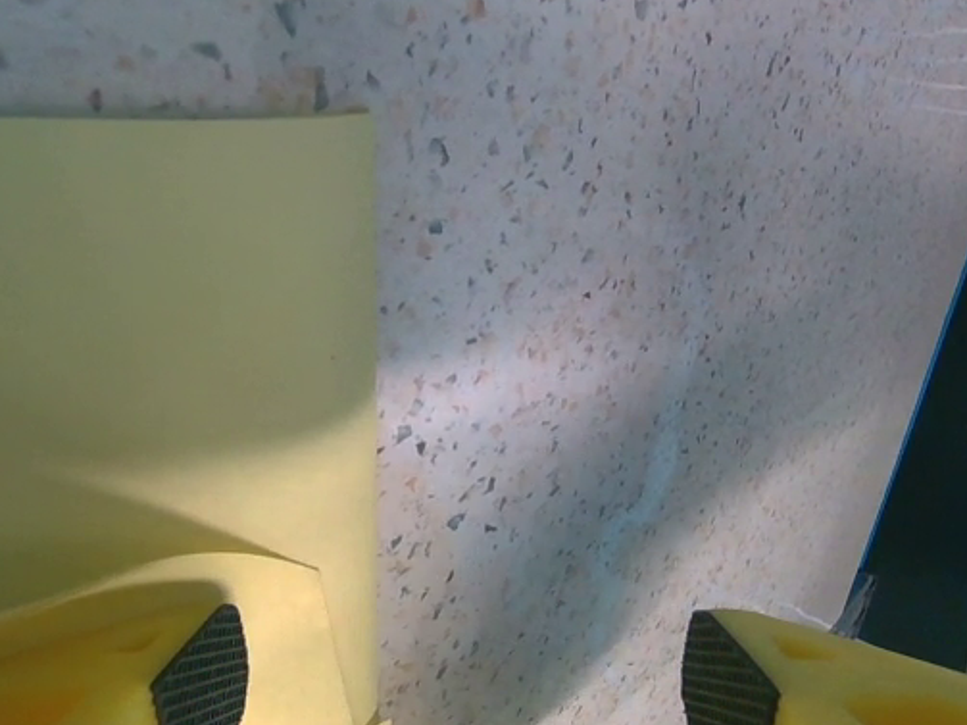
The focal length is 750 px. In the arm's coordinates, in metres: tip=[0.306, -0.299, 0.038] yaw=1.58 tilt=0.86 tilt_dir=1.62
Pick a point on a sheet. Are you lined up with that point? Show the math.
Sheet: pixel (89, 329)
Spot straight below the gripper: (331, 553)
Gap right in the picture ~ -0.026 m
Gap up in the picture ~ 0.043 m
Picture right, in the arm's axes = (cos(yaw), sin(yaw)) = (cos(1.58), sin(1.58)) = (-0.009, 1.000)
Picture up, in the arm's axes = (-sin(yaw), cos(yaw)) = (-1.000, -0.009)
Move = gap right * picture right + gap up * picture up = -0.026 * (-0.009, 1.000) + 0.043 * (-1.000, -0.009) = (-0.043, -0.026) m
Goal = tip + move = (0.306, -0.299) + (-0.043, -0.026) = (0.263, -0.325) m
Distance to move = sqrt((-0.043)**2 + (-0.026)**2) = 0.050 m
Lined up (within 0.02 m)? 0.050 >= 0.02, so no
